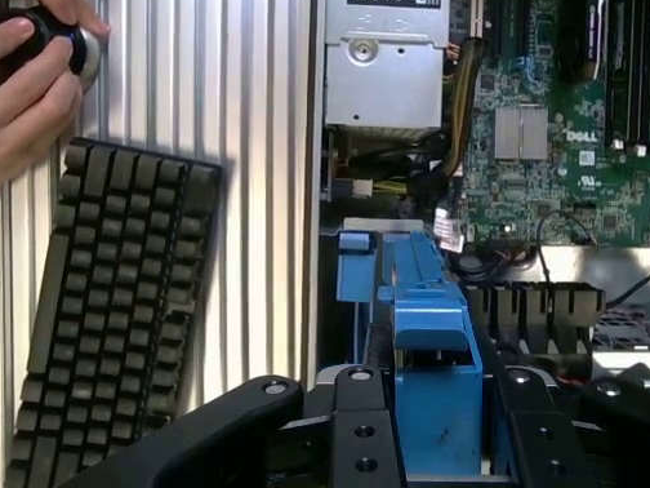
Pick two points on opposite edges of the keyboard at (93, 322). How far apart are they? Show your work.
True span ≈ 12.1 cm
Edges: (37, 311), (189, 342)
Span in pixels = √((189 − 37)² + (342 − 311)²) = 155 px
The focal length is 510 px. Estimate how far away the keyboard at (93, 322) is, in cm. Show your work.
Distance = focal length × true span ÷ span in pixels = 510 × 12.1 ÷ 155 = 39.8 cm
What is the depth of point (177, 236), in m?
0.410
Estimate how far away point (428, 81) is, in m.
0.275
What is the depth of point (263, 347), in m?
0.450
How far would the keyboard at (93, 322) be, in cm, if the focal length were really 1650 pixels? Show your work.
Distance = focal length × true span ÷ span in pixels = 1650 × 12.1 ÷ 155 = 128.8 cm
